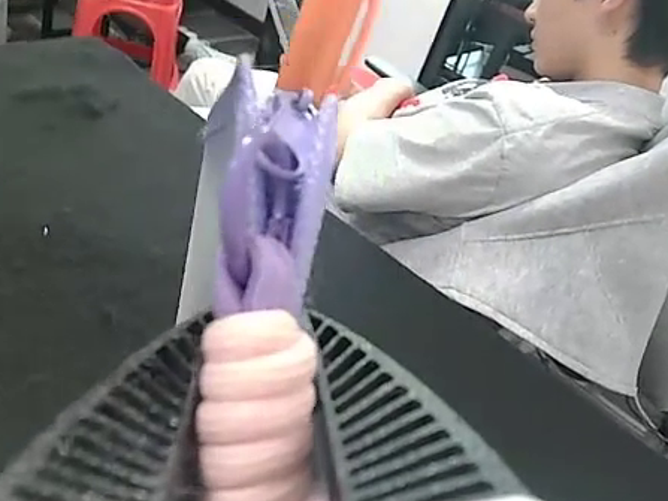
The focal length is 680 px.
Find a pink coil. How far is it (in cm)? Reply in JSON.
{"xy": [259, 370], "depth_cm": 10.4}
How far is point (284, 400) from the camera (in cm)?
10.4
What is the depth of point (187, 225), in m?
0.604
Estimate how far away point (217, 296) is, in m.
0.118
